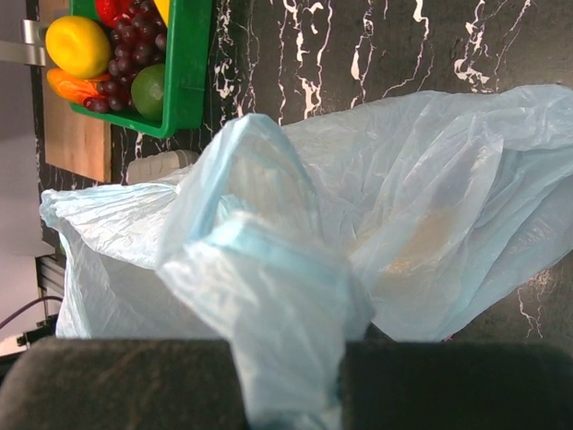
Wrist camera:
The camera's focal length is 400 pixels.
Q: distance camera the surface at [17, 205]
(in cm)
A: 86.9 cm.
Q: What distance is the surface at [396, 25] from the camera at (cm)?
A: 34.7 cm.
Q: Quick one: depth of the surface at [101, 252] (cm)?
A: 17.6 cm.
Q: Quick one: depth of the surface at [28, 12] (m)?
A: 0.793 m.
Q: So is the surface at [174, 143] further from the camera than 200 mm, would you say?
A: Yes.
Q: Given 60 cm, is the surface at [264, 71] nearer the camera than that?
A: Yes.
